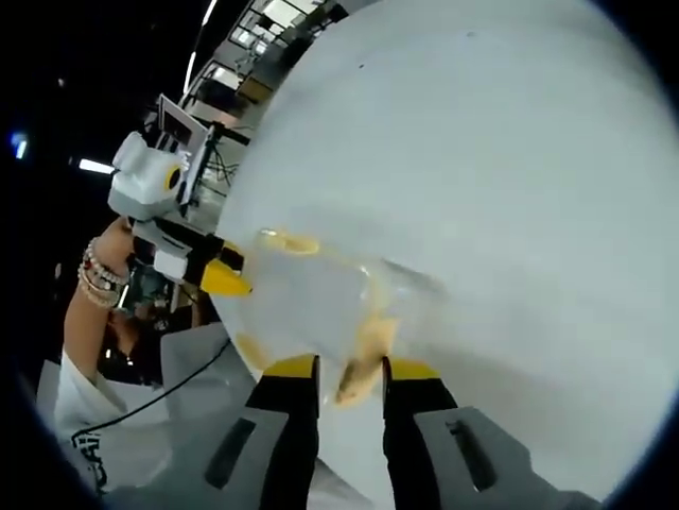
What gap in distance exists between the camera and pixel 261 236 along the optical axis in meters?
0.390

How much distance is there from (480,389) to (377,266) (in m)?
0.141

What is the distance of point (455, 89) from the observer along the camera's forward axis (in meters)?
0.179

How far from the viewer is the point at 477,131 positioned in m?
0.159

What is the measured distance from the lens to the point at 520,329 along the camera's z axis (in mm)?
114

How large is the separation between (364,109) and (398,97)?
0.191ft

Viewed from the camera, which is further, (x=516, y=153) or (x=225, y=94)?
(x=225, y=94)

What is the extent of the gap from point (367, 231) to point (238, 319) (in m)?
0.331

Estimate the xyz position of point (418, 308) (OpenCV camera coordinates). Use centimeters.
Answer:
(5.8, 4.0, 17.2)

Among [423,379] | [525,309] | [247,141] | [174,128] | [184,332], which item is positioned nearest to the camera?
[423,379]

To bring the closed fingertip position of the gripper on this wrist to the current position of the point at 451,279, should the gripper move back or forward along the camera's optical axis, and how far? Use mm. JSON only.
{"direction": "forward", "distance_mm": 31}

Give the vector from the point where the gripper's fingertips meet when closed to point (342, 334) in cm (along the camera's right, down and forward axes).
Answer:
(-1.6, 2.1, 9.0)

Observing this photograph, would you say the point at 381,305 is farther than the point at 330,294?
No

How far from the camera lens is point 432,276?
170 mm

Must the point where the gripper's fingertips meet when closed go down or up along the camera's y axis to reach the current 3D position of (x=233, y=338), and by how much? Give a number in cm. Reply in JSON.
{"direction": "down", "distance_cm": 11.0}

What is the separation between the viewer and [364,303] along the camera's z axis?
208 mm

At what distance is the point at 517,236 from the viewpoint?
12.8 centimetres

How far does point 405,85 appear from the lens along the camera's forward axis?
231mm

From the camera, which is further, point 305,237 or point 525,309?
point 305,237

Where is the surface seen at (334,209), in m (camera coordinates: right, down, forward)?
(-0.015, -0.059, 0.266)

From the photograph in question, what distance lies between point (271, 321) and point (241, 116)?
20.185ft

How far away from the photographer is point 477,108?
0.524 feet

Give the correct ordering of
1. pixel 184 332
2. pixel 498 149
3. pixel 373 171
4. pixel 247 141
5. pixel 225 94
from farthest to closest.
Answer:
pixel 225 94, pixel 247 141, pixel 184 332, pixel 373 171, pixel 498 149

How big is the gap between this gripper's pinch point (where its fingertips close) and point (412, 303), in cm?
6.7

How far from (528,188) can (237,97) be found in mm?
6068

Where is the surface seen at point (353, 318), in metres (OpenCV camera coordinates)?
(0.007, 0.058, 0.212)

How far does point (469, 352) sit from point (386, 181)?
7.01 inches
